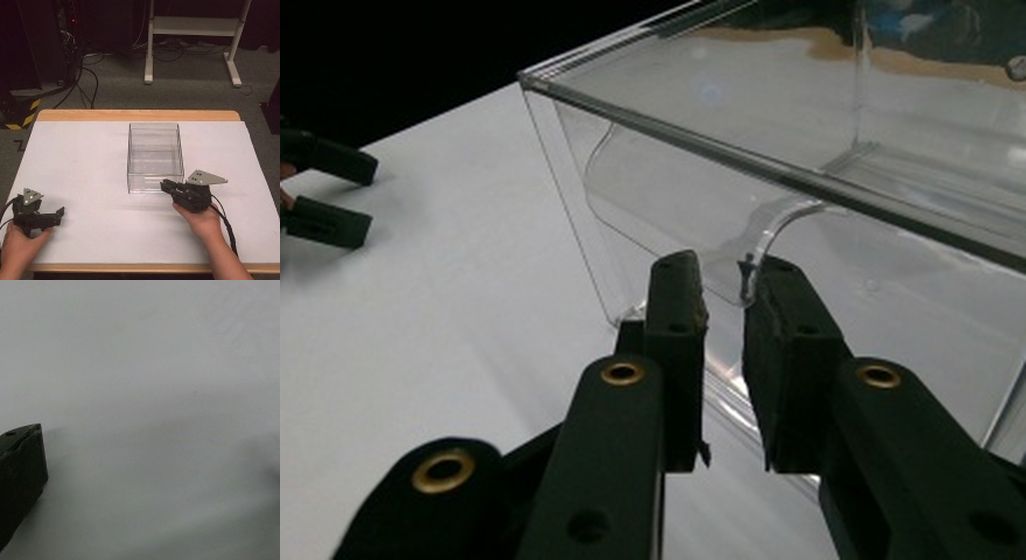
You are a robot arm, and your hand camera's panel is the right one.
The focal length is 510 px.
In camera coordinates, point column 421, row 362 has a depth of 24.0 centimeters.
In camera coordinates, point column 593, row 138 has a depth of 14.7 centimeters.
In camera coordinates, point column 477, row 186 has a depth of 36.8 centimeters.
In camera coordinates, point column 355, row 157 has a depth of 38.8 centimeters.
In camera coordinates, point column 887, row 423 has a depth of 6.1 centimeters.
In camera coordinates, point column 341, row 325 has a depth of 27.4 centimeters.
